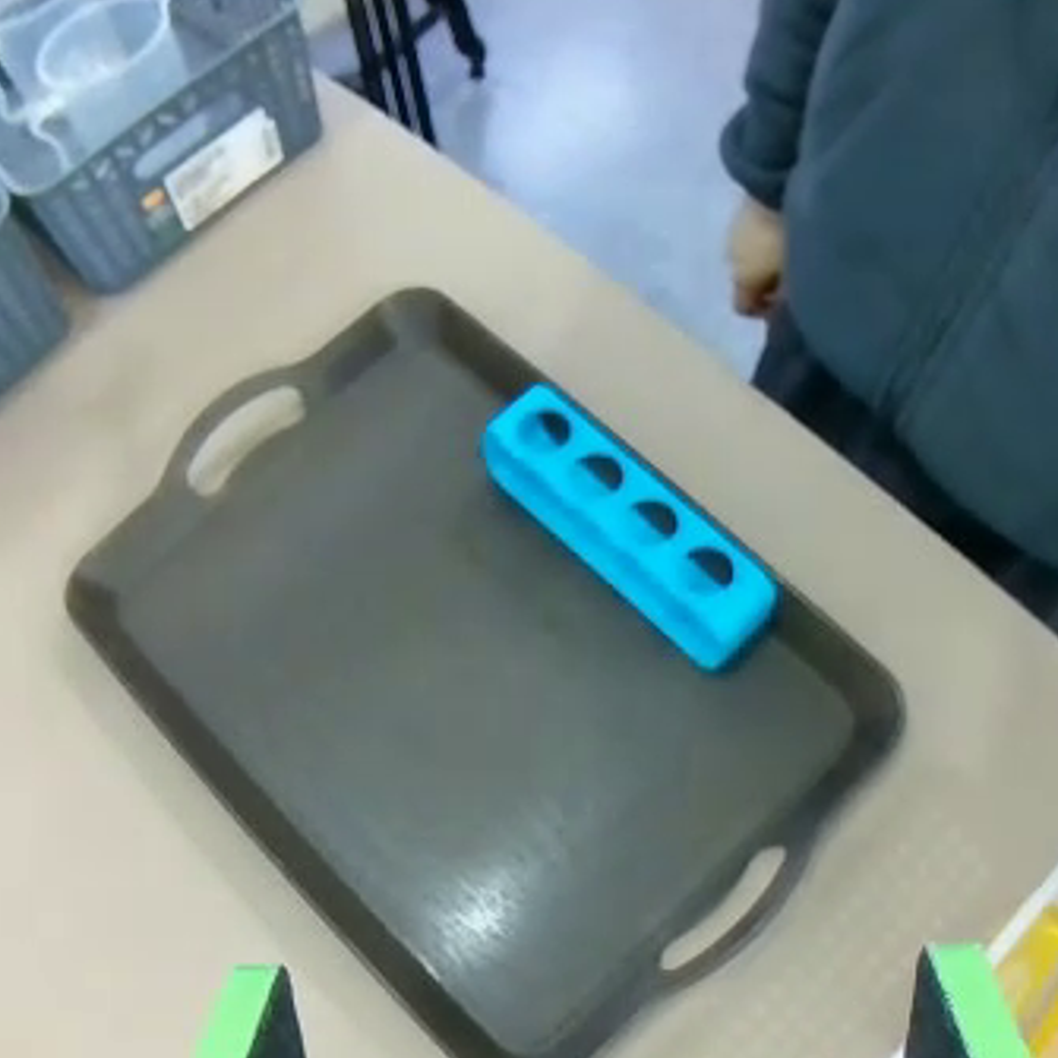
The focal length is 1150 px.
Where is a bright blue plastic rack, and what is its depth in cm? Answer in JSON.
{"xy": [576, 478], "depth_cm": 58.7}
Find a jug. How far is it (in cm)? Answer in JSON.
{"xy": [127, 74], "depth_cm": 63.0}
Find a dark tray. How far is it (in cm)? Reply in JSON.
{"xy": [513, 794], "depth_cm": 58.0}
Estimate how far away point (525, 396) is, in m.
0.596
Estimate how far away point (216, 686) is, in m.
0.608
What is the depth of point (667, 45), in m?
1.947
